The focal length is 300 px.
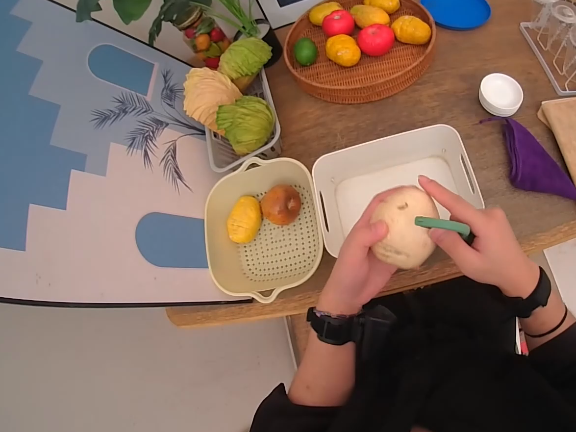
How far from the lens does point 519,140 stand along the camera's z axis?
0.413m

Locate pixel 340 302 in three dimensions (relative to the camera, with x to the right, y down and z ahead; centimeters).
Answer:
(5.6, 9.6, 32.5)

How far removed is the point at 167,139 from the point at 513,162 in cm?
65.3

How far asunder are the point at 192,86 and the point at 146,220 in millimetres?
261

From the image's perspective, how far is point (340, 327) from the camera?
33.1 centimetres

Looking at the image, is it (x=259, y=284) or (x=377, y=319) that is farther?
(x=259, y=284)

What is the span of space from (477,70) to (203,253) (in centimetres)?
67.5

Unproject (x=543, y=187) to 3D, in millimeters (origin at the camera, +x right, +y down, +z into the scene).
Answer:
(446, -52, 393)

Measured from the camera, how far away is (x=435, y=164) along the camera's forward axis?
50.3 centimetres

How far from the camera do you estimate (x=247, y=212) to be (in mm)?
566

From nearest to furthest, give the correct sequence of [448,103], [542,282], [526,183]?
[542,282]
[526,183]
[448,103]

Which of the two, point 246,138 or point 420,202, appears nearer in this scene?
point 420,202

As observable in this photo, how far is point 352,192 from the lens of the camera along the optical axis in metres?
0.552

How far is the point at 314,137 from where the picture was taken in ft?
2.010

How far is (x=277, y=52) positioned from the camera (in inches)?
27.31

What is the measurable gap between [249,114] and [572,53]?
2.180ft

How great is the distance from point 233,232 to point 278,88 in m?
0.364

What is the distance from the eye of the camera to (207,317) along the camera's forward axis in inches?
24.61

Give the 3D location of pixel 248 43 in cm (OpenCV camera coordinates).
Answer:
(-10.2, -34.2, 54.2)

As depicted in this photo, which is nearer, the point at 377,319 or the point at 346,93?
the point at 377,319

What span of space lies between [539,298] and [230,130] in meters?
0.518

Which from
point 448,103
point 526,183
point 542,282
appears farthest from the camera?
point 448,103

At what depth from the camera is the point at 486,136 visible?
470mm
